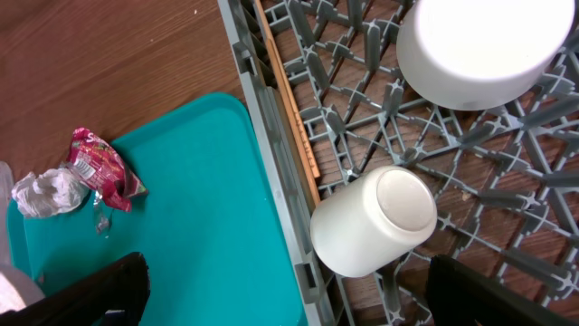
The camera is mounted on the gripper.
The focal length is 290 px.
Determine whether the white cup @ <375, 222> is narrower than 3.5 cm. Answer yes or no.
no
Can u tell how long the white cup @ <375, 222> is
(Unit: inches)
4
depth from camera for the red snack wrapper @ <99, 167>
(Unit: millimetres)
377
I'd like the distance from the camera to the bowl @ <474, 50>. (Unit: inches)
8
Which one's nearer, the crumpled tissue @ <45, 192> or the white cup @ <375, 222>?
white cup
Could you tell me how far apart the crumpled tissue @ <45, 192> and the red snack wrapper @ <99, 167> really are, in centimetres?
8
